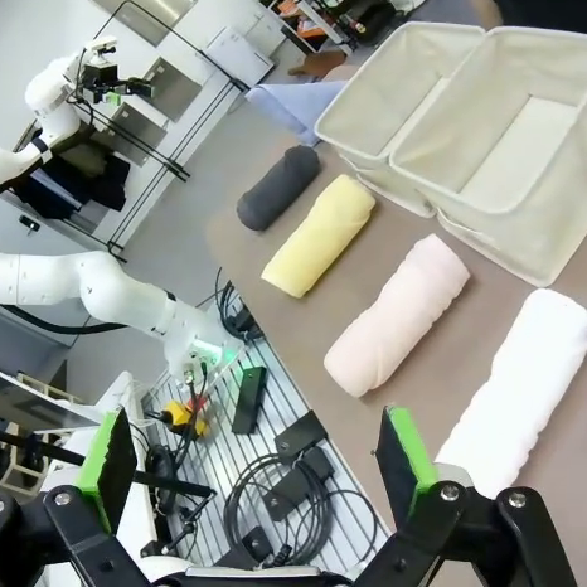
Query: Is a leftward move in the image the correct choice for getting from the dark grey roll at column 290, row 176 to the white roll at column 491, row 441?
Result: no
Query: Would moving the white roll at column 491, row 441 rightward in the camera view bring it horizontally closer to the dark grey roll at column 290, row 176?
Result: no
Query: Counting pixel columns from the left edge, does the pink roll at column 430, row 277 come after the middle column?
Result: yes
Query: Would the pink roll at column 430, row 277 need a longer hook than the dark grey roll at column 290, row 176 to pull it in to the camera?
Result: no
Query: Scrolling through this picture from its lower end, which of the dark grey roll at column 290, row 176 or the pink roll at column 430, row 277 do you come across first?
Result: the pink roll
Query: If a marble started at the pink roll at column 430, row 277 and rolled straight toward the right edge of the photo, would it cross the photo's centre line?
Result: no
